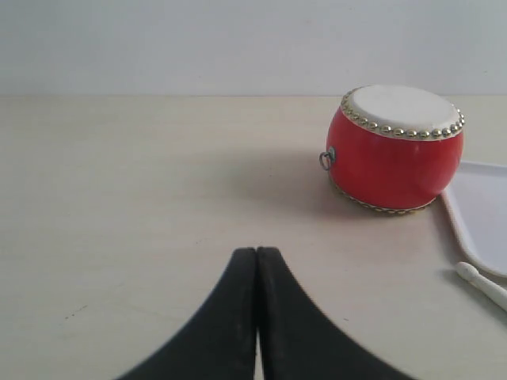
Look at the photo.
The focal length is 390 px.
Give your best guess for how wide the red drum at (396,151) is. [mm]
134 mm

please estimate depth for the red drum at (396,151)
[mm]
372 mm

